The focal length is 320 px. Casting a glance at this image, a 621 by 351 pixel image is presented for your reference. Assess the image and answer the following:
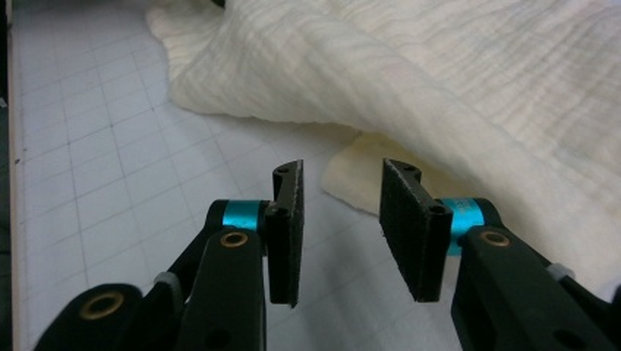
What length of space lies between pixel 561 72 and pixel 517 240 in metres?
0.151

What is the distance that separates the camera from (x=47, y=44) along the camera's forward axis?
8.63 inches

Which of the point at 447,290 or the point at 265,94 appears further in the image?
the point at 265,94

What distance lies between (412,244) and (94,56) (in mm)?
233

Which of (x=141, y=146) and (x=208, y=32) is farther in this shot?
(x=208, y=32)

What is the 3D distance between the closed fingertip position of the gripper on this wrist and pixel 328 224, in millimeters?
25

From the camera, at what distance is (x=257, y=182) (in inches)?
5.80

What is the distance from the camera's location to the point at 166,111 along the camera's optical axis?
0.176m

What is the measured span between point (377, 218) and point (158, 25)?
20.2cm

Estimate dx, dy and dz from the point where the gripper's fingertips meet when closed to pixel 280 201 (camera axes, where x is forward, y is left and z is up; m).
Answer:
(-0.032, 0.016, 0.002)

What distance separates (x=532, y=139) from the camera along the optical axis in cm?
14.8

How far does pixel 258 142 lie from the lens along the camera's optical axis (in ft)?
0.524

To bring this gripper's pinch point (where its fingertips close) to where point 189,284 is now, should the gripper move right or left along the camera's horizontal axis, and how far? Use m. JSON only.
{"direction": "left", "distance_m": 0.035}

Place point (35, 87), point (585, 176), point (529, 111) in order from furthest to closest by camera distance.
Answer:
point (35, 87) > point (529, 111) > point (585, 176)

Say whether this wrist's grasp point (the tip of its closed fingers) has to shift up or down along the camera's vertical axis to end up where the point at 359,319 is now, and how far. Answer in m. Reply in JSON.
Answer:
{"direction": "down", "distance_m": 0.043}

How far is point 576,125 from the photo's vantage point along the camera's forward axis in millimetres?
151

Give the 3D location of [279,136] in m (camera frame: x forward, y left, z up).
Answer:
(0.161, 0.015, 0.020)

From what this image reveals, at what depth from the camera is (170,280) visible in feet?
0.214

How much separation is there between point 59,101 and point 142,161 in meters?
0.080

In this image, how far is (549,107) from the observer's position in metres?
0.157

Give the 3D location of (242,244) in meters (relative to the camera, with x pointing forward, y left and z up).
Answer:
(0.069, 0.014, -0.015)

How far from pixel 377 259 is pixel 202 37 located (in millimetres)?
179

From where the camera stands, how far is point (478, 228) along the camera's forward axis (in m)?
0.071

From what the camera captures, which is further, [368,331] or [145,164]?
[145,164]

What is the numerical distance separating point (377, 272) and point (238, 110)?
0.337ft

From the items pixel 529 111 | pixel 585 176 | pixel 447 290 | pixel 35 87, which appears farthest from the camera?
pixel 35 87

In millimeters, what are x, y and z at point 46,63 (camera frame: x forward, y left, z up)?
(208, 174, 74)
